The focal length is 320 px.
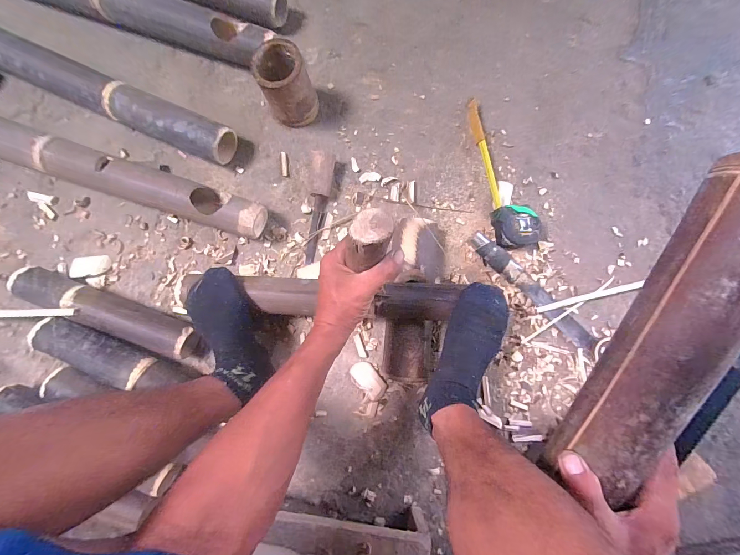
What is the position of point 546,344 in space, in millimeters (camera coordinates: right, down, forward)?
(323, 122, 577)

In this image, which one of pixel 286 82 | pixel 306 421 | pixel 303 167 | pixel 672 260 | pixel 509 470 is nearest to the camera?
pixel 672 260

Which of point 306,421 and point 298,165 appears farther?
point 298,165

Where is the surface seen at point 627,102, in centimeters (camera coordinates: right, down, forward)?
(53.7, -36.4, 66.0)

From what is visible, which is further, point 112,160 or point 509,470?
point 112,160

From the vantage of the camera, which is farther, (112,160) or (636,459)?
(112,160)

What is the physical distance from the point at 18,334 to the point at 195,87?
563 mm

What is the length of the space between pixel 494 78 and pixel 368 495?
829 mm

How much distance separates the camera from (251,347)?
49.0 centimetres

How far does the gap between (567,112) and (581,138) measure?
0.063 m

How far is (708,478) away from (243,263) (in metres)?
0.862

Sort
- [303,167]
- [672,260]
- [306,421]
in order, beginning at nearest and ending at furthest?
1. [672,260]
2. [306,421]
3. [303,167]

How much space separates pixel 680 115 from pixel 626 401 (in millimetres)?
725

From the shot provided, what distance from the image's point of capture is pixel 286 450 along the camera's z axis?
30.4cm

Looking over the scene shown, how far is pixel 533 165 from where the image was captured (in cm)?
62.9

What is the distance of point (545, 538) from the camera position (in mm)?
199

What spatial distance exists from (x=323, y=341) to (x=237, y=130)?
48.8 cm

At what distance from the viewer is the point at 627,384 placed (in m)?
0.252

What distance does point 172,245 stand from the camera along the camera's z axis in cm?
59.0

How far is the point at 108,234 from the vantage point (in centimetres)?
58.8

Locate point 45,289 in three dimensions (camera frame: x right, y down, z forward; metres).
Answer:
(-0.529, 0.019, 0.517)

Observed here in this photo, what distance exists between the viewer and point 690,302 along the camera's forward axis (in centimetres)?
22.6

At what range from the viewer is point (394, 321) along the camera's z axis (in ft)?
1.719
